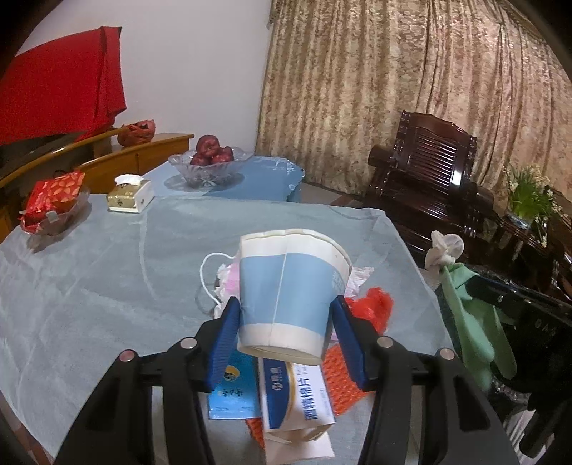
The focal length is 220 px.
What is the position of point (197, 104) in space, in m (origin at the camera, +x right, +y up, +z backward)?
(-0.769, 1.211, -1.520)

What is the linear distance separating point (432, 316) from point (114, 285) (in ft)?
1.57

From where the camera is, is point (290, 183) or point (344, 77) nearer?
point (290, 183)

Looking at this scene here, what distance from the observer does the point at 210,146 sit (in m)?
0.56

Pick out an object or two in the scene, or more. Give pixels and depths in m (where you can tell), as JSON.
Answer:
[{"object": "grey-clothed table", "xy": [107, 272], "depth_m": 0.277}, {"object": "orange foam net", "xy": [340, 379]}, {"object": "tissue box", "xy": [131, 195], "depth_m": 0.421}, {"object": "dark wooden armchair", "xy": [429, 172], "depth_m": 1.396}, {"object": "potted plant", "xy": [529, 200]}, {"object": "red plastic bag", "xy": [372, 308], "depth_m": 0.231}]

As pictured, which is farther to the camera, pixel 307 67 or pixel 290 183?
pixel 307 67

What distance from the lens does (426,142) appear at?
4.449ft

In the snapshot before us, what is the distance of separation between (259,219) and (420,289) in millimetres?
332

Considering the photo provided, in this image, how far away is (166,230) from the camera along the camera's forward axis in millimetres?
394

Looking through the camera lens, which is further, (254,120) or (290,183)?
(254,120)

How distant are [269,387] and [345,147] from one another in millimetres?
2161

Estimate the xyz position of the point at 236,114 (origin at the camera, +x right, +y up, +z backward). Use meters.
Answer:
(-0.511, 1.326, -1.944)

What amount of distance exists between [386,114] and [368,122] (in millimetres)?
206

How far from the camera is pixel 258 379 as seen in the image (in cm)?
17.7

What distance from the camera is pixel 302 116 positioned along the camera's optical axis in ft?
6.51

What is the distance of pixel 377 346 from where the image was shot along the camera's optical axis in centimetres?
7.2

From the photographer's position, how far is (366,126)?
5.698 feet

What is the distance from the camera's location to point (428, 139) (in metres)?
1.34
